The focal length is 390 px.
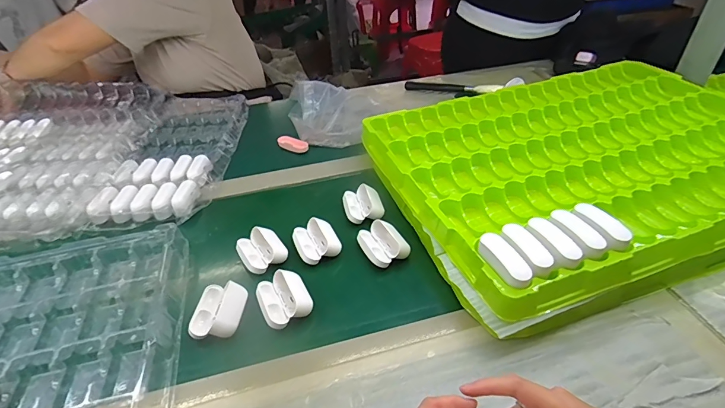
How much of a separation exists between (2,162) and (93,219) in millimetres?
237

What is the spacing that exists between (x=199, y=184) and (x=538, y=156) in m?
0.53

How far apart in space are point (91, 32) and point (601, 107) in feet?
3.04

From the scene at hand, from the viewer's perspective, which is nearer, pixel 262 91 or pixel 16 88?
pixel 16 88

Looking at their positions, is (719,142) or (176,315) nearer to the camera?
(176,315)

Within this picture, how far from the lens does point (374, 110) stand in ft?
2.52

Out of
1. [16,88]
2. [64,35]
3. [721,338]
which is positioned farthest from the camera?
[16,88]

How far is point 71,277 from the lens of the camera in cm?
49.5

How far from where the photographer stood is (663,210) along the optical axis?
47.1 cm

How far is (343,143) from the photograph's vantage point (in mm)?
730

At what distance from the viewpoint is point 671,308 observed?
0.41 metres

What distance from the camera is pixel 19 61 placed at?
0.73 metres

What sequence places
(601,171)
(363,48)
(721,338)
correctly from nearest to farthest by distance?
(721,338), (601,171), (363,48)

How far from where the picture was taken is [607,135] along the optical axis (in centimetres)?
61.6

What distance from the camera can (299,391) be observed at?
363mm

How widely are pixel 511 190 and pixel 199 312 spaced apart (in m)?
0.40

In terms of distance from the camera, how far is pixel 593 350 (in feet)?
1.24

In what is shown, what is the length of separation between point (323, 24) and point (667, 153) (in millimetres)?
2374

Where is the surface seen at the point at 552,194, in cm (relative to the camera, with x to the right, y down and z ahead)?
(24.6, -1.3, 50.4)

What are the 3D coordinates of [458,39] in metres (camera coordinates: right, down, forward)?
(0.264, -0.453, 1.069)

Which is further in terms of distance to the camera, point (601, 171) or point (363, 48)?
point (363, 48)

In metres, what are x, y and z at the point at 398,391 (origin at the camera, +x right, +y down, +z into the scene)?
(0.034, 0.175, 0.364)

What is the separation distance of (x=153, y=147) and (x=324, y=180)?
360 mm
